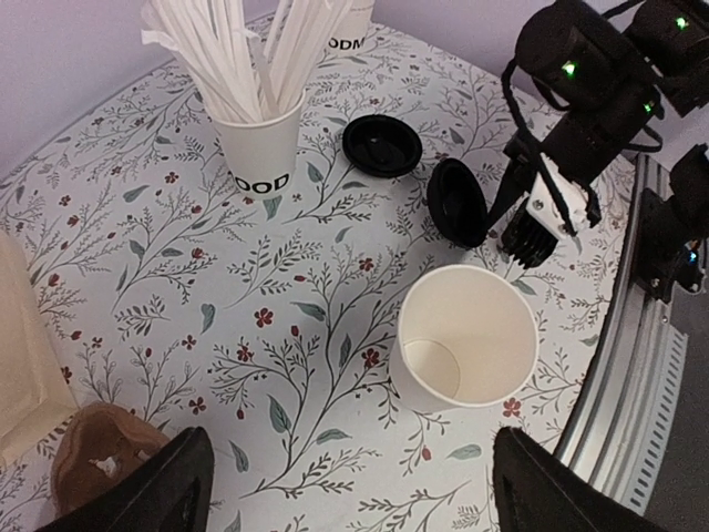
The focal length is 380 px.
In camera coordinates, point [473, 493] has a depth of 25.0 cm.
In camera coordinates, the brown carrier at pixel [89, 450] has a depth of 20.9 cm.
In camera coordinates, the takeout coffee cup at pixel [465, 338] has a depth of 28.0 cm.
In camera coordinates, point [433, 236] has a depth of 37.2 cm.
